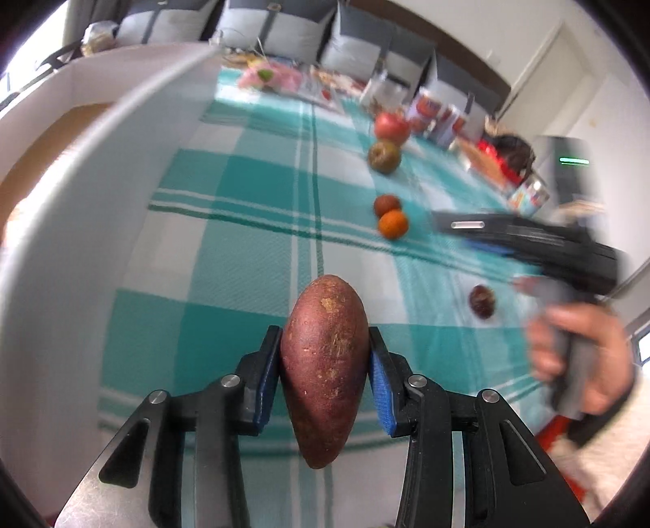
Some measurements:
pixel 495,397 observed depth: 0.061 meters
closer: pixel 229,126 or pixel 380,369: pixel 380,369
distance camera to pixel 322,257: 0.209 meters
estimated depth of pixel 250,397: 0.070 meters
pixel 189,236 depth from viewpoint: 0.175 meters
